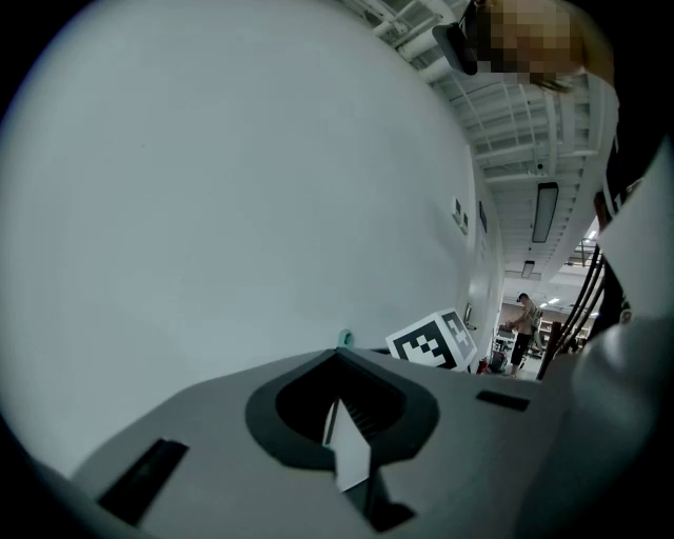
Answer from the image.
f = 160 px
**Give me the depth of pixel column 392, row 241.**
about 13.3 inches

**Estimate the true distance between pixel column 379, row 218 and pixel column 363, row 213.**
about 1.7 inches

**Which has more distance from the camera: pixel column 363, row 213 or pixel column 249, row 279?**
pixel column 363, row 213

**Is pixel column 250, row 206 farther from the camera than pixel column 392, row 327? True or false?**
false

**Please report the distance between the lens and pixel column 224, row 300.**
about 6.6 inches

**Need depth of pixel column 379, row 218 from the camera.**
about 12.3 inches

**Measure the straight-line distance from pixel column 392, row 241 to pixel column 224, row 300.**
about 12.7 inches

